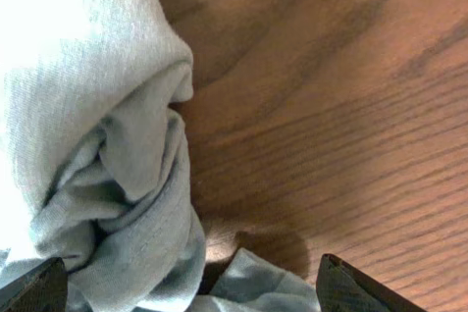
Operator: Measure the gap from the fingertips to the cloth seen at <33, 166>. (in inches) Leave out the unit.
Robot: 2.2
